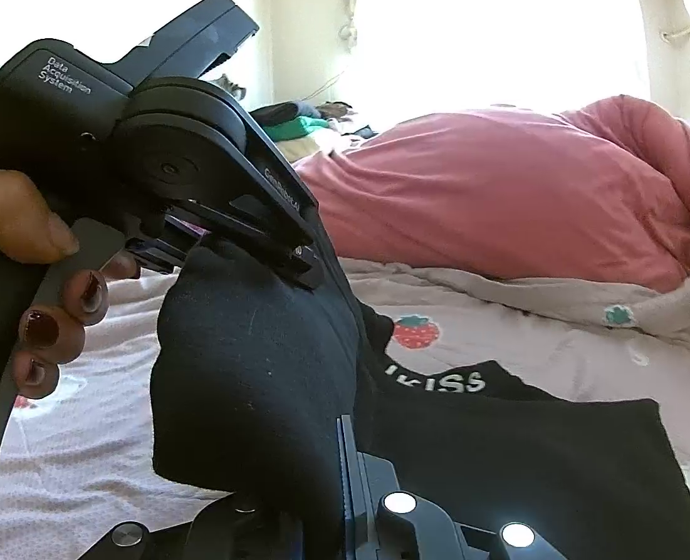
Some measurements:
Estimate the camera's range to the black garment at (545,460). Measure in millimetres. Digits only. 218
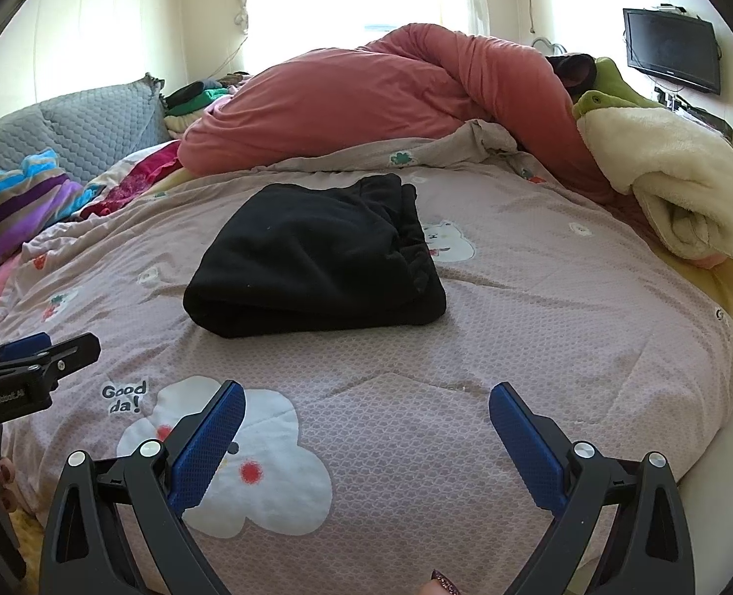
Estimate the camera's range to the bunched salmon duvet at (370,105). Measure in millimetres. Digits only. 504
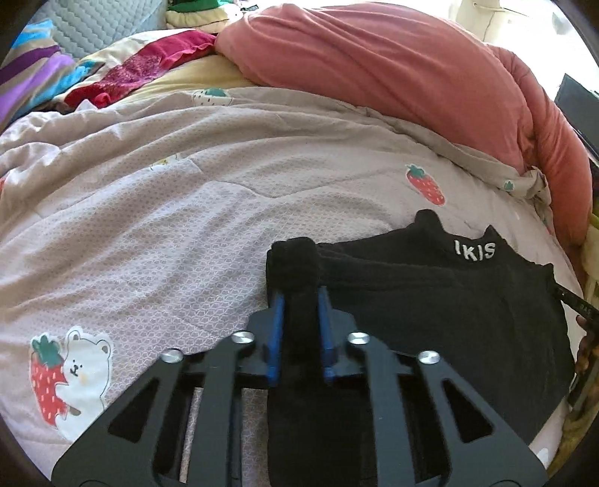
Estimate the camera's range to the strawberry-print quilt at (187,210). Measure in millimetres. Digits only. 165
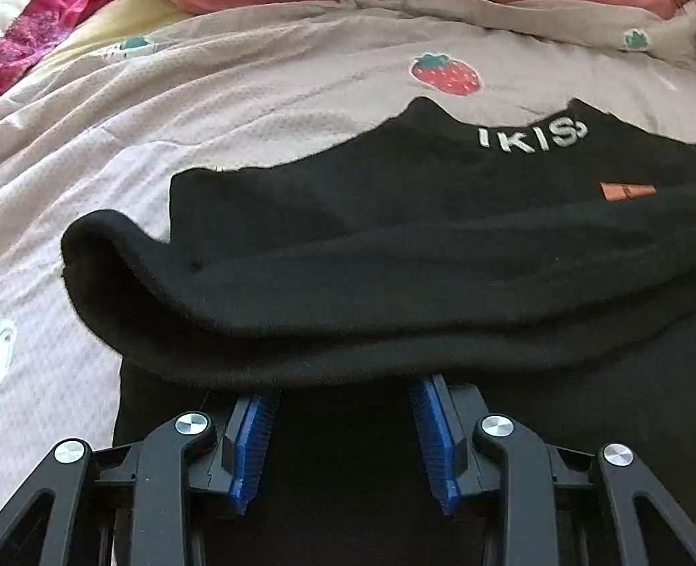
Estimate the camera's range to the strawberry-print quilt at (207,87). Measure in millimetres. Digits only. 292
